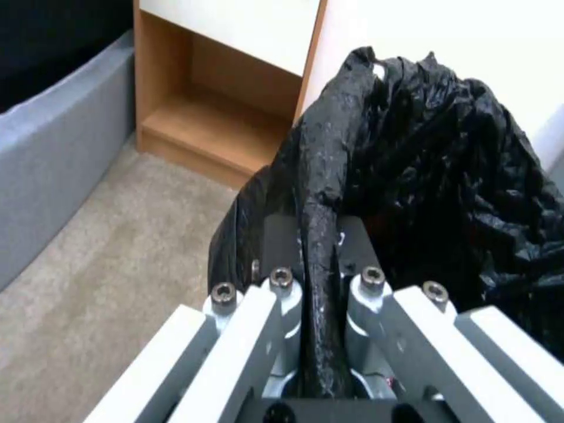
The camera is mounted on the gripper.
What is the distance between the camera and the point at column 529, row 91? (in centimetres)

approximately 85.2 cm

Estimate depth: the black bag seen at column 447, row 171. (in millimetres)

approximately 208 mm

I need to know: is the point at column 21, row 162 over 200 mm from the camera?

yes

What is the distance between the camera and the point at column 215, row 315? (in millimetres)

approximately 85 mm

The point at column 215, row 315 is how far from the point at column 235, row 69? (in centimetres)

approximately 93.4 cm

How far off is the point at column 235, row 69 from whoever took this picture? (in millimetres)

approximately 934 mm

